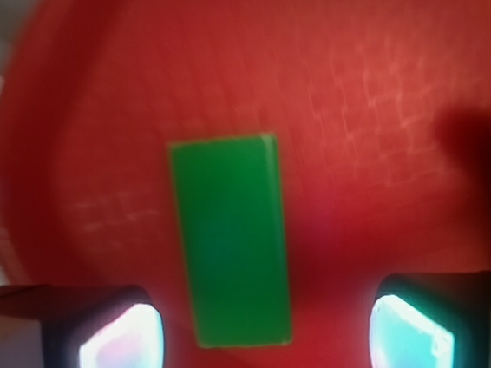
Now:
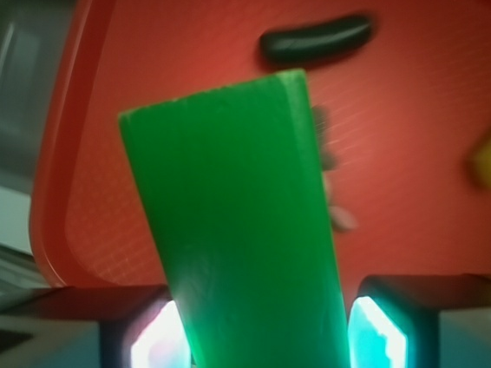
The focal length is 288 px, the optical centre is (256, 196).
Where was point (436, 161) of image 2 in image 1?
out of view
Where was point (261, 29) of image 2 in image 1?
out of view
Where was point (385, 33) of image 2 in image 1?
out of view
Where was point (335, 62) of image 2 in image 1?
out of view
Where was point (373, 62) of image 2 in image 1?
out of view
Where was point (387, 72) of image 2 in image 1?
out of view
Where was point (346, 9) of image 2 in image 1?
out of view
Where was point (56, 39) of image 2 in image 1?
out of view
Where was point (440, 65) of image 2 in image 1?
out of view
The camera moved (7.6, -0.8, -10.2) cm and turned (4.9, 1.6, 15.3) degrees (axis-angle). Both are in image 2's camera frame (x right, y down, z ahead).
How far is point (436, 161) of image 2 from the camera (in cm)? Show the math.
Same point in image 1: out of view, so can't triangulate
Depth ≈ 19.7 cm
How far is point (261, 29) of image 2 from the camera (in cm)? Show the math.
Same point in image 1: out of view, so can't triangulate
Depth ≈ 18.6 cm
